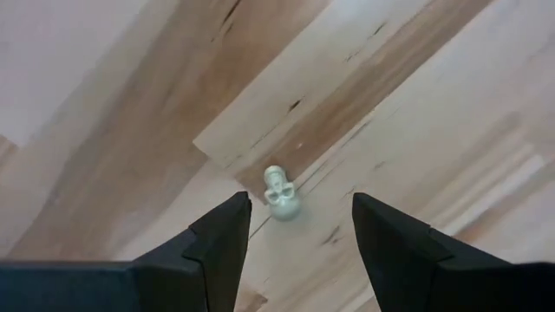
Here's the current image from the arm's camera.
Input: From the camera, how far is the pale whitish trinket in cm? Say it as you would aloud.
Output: twelve centimetres
